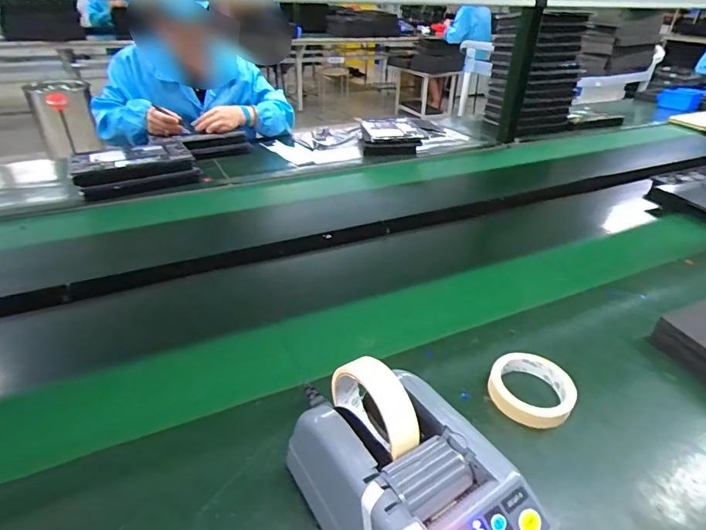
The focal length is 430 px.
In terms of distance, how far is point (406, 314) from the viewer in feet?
2.130

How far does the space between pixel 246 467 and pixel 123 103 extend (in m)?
1.145

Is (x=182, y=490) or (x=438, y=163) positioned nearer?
(x=182, y=490)

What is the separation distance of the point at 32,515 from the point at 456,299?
1.868 feet

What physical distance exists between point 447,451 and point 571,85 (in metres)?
1.497

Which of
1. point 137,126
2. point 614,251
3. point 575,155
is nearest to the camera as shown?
point 614,251

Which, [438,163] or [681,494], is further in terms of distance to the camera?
[438,163]

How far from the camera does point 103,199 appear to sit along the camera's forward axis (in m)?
0.973

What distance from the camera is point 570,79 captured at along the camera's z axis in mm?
1438

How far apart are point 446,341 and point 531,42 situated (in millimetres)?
1017

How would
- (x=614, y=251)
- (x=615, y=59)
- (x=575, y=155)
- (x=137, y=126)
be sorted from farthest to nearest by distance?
(x=615, y=59) → (x=575, y=155) → (x=137, y=126) → (x=614, y=251)

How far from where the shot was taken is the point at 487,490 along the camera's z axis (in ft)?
0.989

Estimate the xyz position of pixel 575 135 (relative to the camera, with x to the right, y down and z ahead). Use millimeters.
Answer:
(781, -455, 1525)

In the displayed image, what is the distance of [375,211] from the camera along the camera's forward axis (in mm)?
1167

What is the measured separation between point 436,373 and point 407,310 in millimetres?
119

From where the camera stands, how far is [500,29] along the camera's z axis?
1.456 metres

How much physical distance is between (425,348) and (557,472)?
204mm

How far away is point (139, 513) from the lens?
410mm

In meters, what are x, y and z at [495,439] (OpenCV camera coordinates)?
(0.162, 0.199, 0.495)

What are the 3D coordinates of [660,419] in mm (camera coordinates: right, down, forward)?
(375, 188, 530)

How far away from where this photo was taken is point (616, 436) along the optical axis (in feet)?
1.677

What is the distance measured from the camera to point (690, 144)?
61.68 inches

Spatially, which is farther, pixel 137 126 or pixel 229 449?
pixel 137 126
